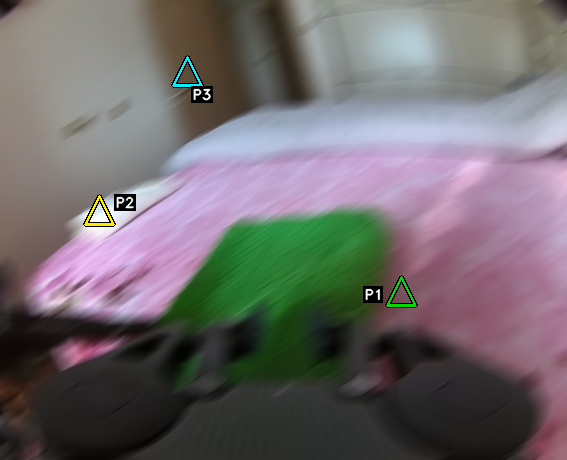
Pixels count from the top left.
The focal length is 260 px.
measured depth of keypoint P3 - 167 centimetres
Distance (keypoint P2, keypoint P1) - 81 centimetres
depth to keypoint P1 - 28 centimetres
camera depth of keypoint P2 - 67 centimetres
